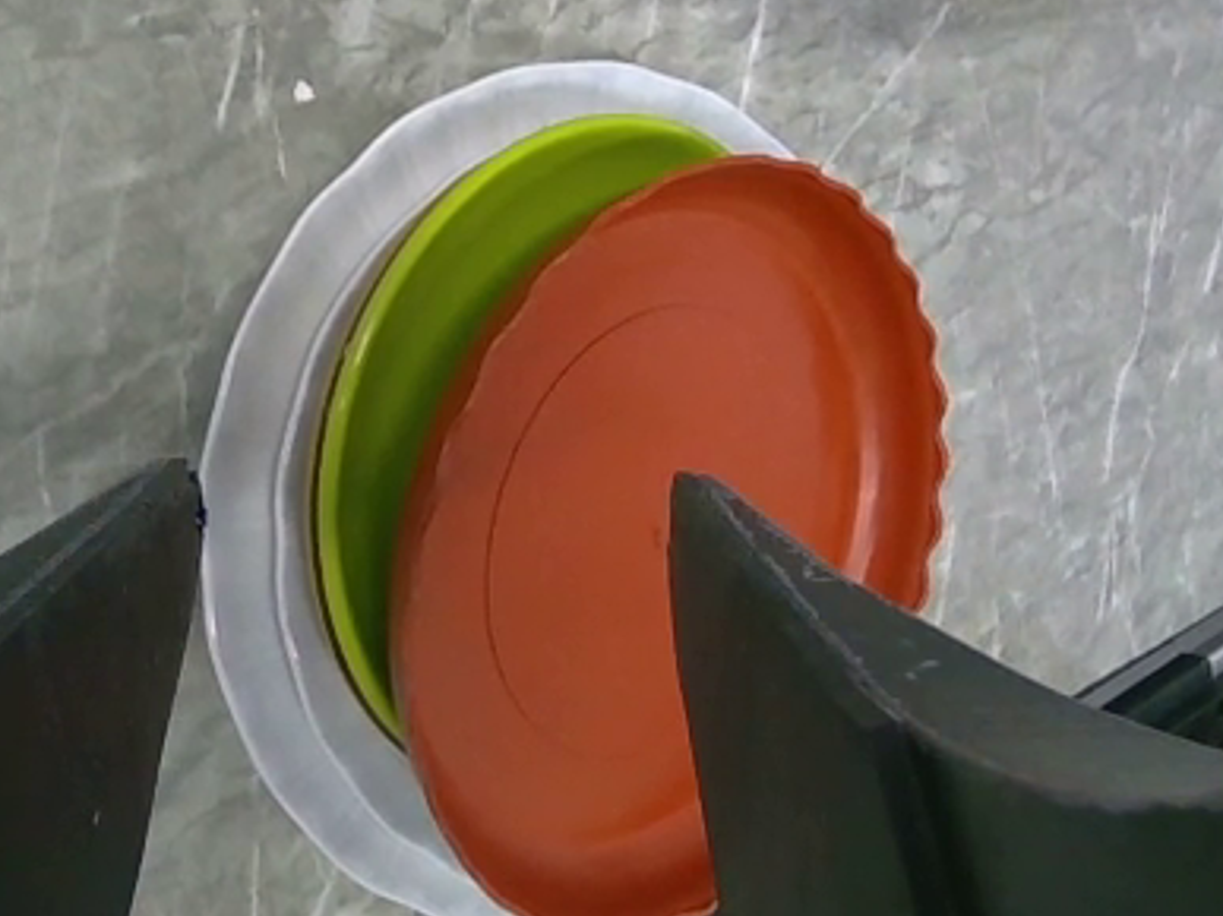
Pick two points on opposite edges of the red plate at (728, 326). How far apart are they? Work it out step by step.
Physical size ≈ 16.8 cm
Opposite edges: (448, 839), (873, 218)
Apparent size = √((873 − 448)² + (839 − 218)²) = 753 px
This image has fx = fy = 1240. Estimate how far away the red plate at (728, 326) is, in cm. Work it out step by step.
Depth = focal length × physical size / apparent size = 1240 × 16.8 / 753 = 27.7 cm
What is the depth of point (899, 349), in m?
0.32
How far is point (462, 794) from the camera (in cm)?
24.7
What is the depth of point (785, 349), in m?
0.30
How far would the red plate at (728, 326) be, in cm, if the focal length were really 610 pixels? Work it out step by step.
Depth = focal length × physical size / apparent size = 610 × 16.8 / 753 = 13.6 cm
